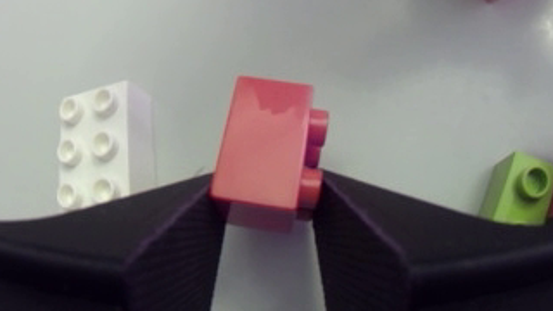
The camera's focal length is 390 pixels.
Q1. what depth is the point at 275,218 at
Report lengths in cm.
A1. around 10.5 cm

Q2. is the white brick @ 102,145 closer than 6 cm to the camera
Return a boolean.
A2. false

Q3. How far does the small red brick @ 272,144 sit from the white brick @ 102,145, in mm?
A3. around 63 mm

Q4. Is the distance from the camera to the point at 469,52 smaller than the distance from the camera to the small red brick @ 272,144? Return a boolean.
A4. false

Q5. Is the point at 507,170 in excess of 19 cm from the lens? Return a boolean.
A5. false

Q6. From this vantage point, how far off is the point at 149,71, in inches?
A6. around 6.0 in

